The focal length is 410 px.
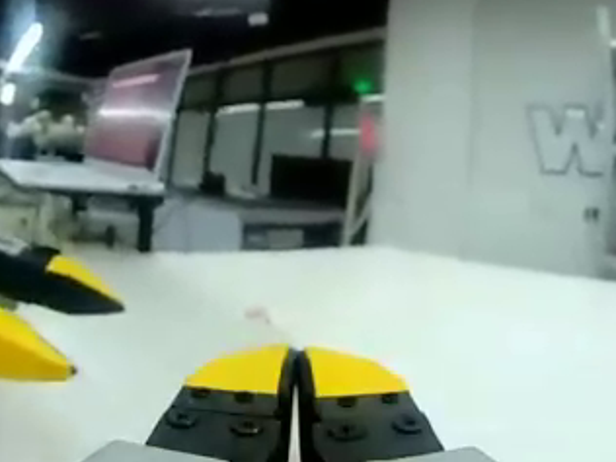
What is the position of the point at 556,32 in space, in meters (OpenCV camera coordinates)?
(1.848, -1.346, 2.343)

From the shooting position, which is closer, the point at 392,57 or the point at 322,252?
the point at 322,252

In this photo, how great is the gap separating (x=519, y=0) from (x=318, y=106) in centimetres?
224.4

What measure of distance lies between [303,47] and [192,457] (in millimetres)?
4583

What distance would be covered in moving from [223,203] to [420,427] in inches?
95.95

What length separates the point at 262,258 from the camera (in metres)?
0.871

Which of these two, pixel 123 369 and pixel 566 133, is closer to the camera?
pixel 123 369

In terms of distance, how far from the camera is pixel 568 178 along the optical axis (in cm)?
238.9

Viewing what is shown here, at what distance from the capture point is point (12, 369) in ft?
0.471

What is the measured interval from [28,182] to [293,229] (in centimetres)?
225.1

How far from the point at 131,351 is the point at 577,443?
1.237ft

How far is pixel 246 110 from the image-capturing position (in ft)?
15.024

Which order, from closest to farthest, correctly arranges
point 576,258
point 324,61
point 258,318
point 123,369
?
1. point 123,369
2. point 258,318
3. point 576,258
4. point 324,61

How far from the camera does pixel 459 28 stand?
8.588ft

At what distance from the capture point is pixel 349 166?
3181mm

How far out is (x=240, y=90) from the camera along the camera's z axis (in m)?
4.631

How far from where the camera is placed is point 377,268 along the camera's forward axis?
926mm

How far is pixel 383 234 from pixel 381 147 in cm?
65.7

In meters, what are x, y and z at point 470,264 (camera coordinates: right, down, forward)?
(0.464, 0.107, 1.119)

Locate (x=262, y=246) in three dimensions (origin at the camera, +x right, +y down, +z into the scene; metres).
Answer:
(-0.277, 0.098, 2.516)

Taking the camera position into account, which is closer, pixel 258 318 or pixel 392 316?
pixel 258 318

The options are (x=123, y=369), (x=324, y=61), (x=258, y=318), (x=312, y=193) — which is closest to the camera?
(x=123, y=369)

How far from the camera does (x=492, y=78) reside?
105.45 inches
